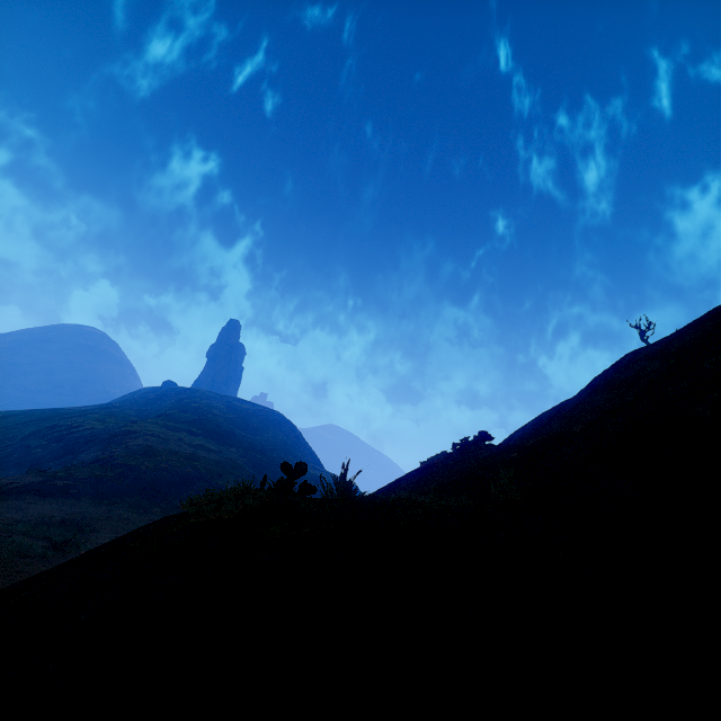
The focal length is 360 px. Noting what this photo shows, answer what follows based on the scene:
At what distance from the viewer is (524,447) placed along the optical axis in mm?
5965

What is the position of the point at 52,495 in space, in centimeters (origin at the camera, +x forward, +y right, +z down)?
(2364, -2021, 883)

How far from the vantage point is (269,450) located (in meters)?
63.4

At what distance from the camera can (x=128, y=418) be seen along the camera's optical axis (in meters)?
61.0

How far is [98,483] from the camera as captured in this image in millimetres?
26656

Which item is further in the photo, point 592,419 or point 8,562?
point 8,562

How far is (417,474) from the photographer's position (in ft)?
30.2

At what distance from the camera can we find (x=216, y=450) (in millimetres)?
51750

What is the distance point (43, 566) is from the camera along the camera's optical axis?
1075 cm

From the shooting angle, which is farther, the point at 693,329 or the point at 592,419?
the point at 693,329

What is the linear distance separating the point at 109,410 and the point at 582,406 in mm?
75761

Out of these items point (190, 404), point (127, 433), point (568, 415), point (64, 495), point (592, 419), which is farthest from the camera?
point (190, 404)

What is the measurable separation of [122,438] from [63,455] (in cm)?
679

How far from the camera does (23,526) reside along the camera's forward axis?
1579cm

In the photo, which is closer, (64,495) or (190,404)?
(64,495)

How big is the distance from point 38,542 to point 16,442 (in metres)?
45.6

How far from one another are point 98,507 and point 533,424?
27.0 m

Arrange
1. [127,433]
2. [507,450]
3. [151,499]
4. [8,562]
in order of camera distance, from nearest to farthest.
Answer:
[507,450]
[8,562]
[151,499]
[127,433]

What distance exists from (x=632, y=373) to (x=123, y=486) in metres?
32.8

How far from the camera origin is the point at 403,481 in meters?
9.19

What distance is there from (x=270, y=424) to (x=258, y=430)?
602cm

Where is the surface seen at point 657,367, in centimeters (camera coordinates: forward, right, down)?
(699, 575, 14)

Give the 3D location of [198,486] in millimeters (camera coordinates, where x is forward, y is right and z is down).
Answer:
(32812, -14714, 11433)
